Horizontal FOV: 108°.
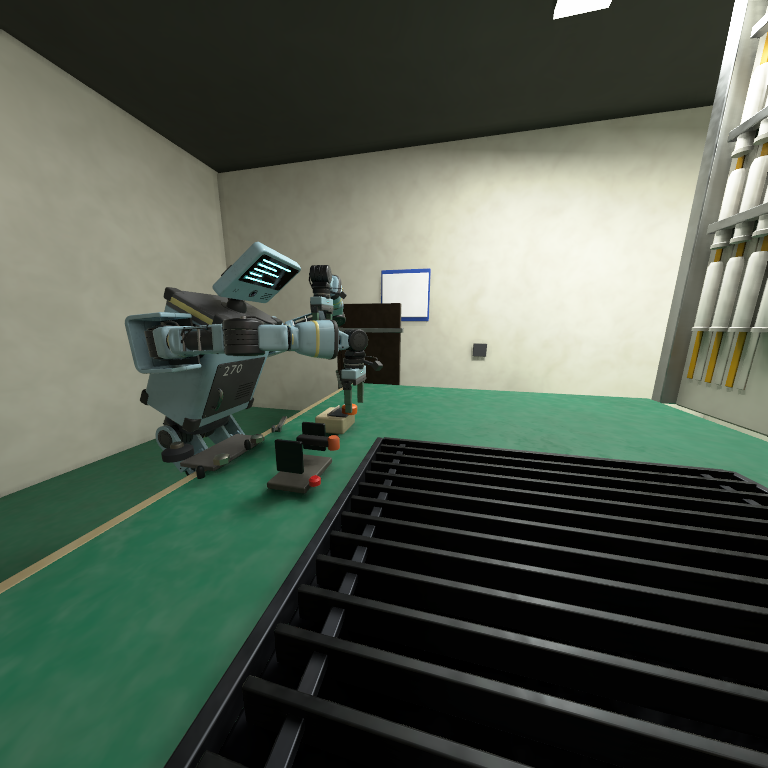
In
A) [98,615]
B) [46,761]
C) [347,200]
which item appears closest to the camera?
[46,761]

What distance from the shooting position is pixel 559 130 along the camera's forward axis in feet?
8.85

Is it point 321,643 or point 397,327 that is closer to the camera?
point 321,643

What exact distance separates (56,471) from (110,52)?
10.417 feet

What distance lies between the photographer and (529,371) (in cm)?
319.0

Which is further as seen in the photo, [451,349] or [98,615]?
[451,349]

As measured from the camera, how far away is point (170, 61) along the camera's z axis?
2.07 m

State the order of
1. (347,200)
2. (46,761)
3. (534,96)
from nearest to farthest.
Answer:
(46,761) < (534,96) < (347,200)

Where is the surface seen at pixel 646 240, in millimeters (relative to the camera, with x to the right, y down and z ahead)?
(2572, -1406, 2715)

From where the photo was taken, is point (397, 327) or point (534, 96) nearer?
point (397, 327)

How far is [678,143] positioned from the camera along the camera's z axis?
252.5cm

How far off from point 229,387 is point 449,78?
2.90 metres

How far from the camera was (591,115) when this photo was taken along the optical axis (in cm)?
257.6

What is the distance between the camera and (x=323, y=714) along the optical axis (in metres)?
0.22

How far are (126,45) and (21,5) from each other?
490 mm

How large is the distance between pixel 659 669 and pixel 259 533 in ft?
1.67

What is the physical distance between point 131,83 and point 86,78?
12.72 inches

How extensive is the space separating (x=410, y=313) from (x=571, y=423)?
253.9 cm

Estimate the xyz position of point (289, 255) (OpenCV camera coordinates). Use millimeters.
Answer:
(-1214, -1650, 3558)

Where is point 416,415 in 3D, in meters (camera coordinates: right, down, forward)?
(0.128, 0.124, 1.095)

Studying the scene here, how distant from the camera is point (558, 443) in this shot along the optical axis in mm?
839

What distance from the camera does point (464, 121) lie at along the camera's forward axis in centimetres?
266.0

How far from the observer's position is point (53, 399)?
7.173 feet
